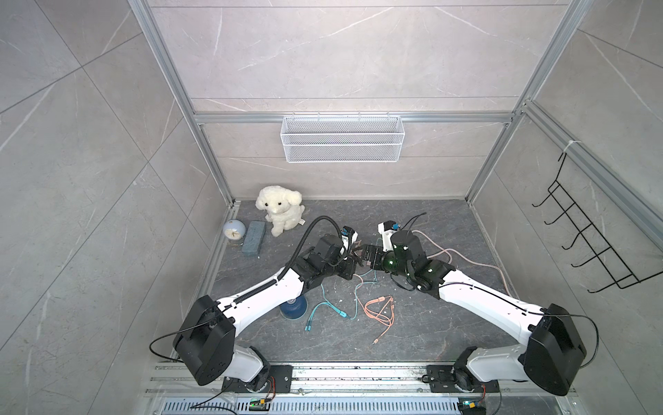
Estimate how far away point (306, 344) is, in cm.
81.7
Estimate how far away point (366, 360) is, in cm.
79.0
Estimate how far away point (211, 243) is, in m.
1.13
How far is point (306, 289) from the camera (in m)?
0.60
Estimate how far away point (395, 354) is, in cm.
79.6
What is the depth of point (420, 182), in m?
1.21
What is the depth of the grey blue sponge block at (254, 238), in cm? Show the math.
Edges: (248, 256), (259, 221)
Physical size ≈ 16.1 cm
Size in pixels = √((259 − 248)² + (256 − 221)²) = 37 px
Focal length ≈ 250 px
Depth = focal length × physical size / size in pixels = 250 × 16.1 / 37 = 108.8 cm
